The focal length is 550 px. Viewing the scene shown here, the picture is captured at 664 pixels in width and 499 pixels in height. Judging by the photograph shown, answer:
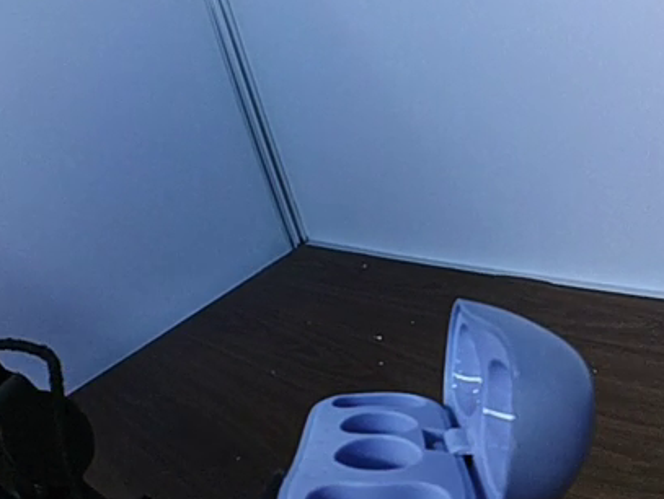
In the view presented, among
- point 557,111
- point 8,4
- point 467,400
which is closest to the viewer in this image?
point 467,400

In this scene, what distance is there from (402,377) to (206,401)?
25.2 centimetres

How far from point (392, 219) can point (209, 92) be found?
405 mm

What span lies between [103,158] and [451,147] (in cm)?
55.1

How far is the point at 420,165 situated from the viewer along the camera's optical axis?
0.792 m

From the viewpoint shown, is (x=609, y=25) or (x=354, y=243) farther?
(x=354, y=243)

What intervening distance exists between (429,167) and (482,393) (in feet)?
2.368

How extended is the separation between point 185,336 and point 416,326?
14.91 inches

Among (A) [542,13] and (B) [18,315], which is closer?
(A) [542,13]

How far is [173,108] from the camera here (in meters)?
0.921

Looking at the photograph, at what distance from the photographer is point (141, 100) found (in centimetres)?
87.8

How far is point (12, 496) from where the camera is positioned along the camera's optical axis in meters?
0.299

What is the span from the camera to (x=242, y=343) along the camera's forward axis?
2.586ft

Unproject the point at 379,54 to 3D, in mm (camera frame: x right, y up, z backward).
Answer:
(65, 273, -741)

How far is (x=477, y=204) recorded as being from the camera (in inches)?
29.47

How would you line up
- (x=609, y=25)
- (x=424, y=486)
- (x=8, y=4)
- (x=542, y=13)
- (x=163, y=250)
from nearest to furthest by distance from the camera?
(x=424, y=486)
(x=609, y=25)
(x=542, y=13)
(x=8, y=4)
(x=163, y=250)

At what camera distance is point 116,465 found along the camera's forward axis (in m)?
0.599

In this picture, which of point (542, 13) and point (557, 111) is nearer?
point (542, 13)

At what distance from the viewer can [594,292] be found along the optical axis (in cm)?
62.6

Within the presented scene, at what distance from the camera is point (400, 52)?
0.715 m

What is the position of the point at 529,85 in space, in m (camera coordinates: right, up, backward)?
(0.232, 0.191, -0.601)

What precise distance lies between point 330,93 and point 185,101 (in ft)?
0.892

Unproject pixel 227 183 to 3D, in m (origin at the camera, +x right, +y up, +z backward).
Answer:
(-0.195, 0.121, -1.017)
